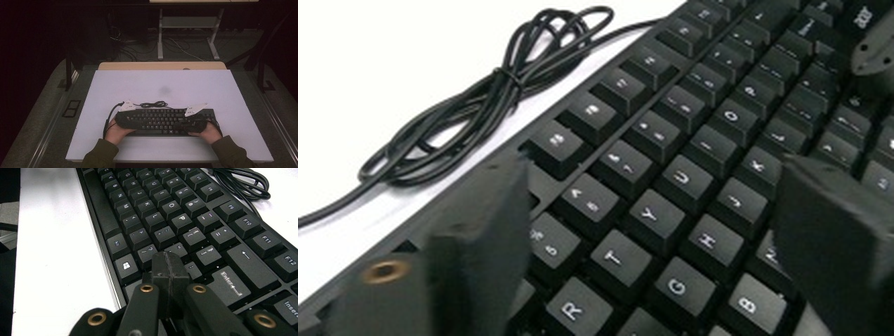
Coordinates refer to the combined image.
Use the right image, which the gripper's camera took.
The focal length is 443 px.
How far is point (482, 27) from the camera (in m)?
0.212
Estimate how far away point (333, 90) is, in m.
0.176
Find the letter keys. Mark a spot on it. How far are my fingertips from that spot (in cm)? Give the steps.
Where the fingertips would meet: at (652, 186), depth: about 11.4 cm
Letter keys: at (662, 219), depth: about 13.7 cm
Forward = object depth - fingertip depth = 13.7 - 11.4 = 2.3 cm
Right of the fingertips: about 0.5 cm
Down from the fingertips: about 1.2 cm
Straight-line distance = sqrt(forward^2 + right^2 + down^2) = sqrt(2.3^2 + 0.5^2 + 1.2^2) = 2.6 cm
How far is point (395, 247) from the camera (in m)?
0.114
